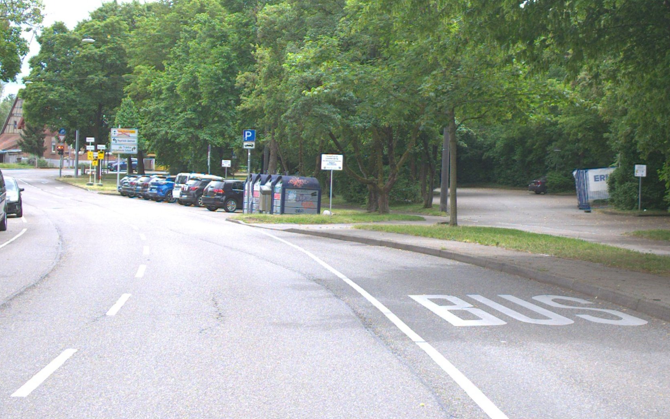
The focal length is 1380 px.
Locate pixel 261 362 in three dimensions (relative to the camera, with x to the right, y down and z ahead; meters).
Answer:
(-0.63, 1.31, 11.96)

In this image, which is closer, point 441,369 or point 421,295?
point 441,369

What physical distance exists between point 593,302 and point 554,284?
9.96ft

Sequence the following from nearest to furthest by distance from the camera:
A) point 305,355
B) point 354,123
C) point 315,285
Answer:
1. point 305,355
2. point 315,285
3. point 354,123

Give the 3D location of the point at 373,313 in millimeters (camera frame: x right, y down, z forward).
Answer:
(456, 1223, 16374)

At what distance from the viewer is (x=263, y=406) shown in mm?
9543

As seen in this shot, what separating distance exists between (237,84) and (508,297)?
2121 inches

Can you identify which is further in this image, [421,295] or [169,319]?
[421,295]

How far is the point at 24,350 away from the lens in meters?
12.7

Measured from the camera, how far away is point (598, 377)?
11075mm

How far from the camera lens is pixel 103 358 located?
12.1 meters

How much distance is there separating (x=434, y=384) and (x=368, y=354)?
1914mm

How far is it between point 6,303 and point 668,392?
9599mm

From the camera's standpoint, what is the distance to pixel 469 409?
9440 mm

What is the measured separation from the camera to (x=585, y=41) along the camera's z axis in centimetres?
2442

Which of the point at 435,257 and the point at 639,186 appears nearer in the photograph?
the point at 435,257

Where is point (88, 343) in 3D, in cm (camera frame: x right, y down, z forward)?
(-239, 129, 1339)

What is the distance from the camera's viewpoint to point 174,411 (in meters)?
9.44

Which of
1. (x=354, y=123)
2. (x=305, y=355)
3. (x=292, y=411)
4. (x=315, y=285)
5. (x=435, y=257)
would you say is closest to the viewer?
(x=292, y=411)

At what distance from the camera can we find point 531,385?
35.1 ft

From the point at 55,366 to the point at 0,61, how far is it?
2940 centimetres

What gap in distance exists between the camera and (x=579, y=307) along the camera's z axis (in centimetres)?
1745

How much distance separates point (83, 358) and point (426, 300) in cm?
692
